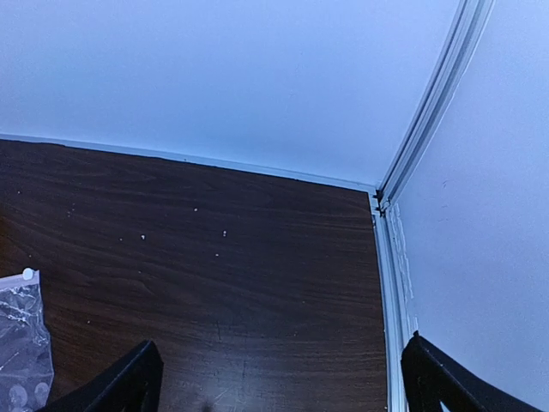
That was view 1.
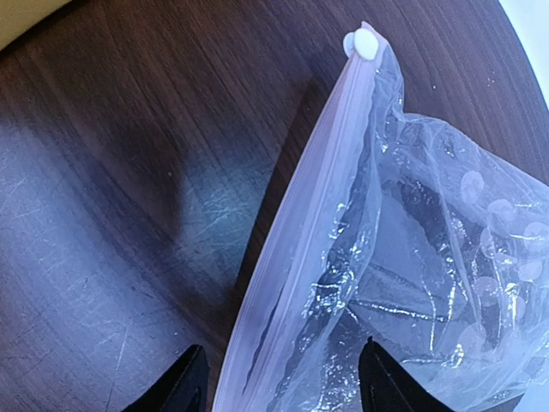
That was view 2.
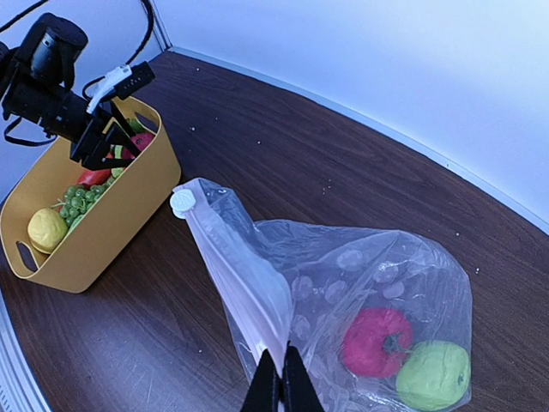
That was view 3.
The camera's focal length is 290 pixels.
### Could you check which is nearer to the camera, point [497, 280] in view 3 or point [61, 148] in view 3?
point [497, 280] in view 3

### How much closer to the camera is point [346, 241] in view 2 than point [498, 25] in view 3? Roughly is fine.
7 centimeters

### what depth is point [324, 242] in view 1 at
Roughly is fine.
40 centimeters

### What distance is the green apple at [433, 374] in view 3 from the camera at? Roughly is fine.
24 centimeters

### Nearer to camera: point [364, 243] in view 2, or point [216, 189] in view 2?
point [216, 189] in view 2

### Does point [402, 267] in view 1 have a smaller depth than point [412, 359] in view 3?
nope

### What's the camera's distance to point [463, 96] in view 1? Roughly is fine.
32 centimeters

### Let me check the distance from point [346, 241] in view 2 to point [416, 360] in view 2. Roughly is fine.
11 centimeters

